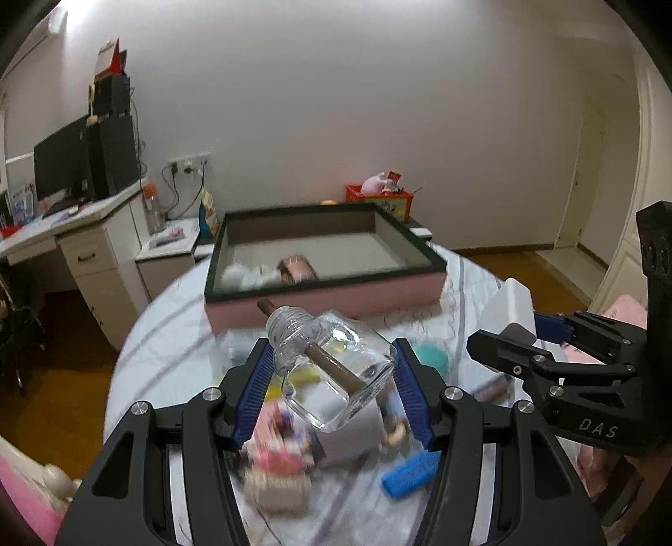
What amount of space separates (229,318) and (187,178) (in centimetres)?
123.7

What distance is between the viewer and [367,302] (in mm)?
286

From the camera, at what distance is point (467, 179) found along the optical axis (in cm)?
158.5

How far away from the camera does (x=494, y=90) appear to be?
1210 millimetres

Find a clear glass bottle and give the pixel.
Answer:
[336, 369]

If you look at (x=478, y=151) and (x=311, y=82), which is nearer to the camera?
(x=311, y=82)

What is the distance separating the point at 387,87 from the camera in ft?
3.726

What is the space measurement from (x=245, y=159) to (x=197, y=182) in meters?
0.282

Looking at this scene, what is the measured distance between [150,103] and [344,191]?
48.45 inches

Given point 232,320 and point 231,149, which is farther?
point 231,149

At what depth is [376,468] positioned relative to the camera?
15.0 centimetres

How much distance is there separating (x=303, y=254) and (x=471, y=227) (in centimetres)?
188.3

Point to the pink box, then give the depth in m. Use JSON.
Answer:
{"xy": [328, 294], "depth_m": 0.264}

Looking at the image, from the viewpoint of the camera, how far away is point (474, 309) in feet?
0.999

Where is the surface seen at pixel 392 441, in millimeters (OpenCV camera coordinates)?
(45, 119, 155)

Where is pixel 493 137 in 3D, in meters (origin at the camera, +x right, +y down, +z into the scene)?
(1.212, -1.031, 1.429)

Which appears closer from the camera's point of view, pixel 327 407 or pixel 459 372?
pixel 327 407

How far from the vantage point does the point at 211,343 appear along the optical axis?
9.82 inches

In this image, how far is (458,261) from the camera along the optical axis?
407mm

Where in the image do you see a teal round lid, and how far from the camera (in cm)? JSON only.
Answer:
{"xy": [432, 357], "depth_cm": 21.5}
